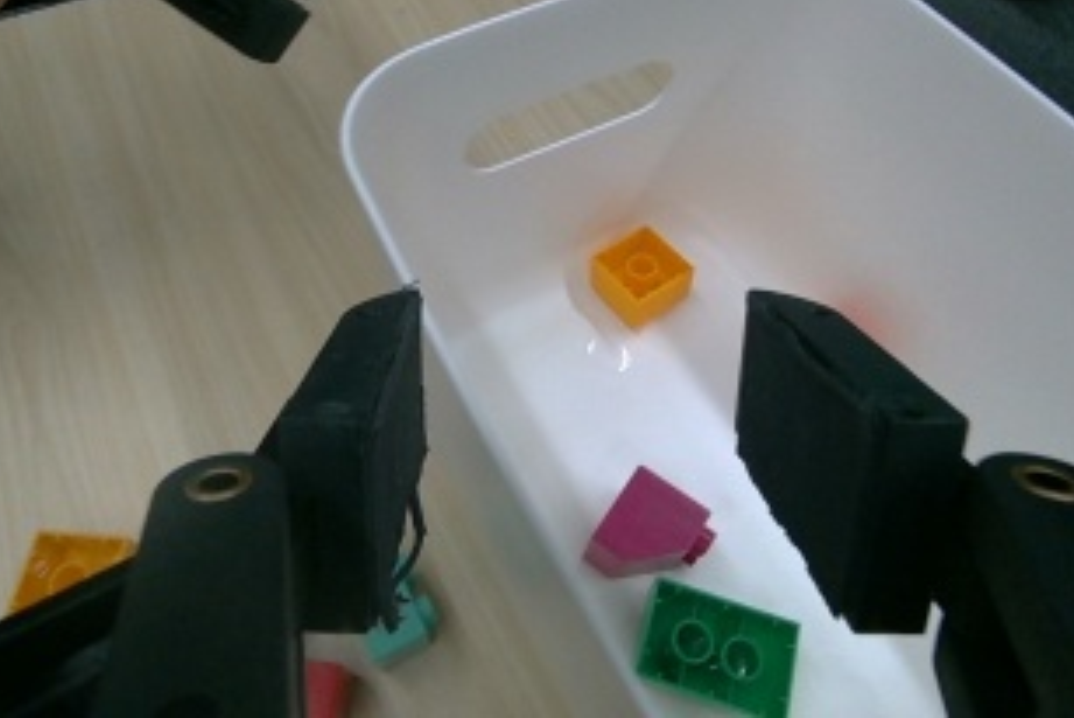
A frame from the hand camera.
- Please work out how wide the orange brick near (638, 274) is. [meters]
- 0.037 m
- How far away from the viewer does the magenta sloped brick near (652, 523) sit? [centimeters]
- 25.3 cm
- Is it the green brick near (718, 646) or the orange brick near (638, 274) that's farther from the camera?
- the orange brick
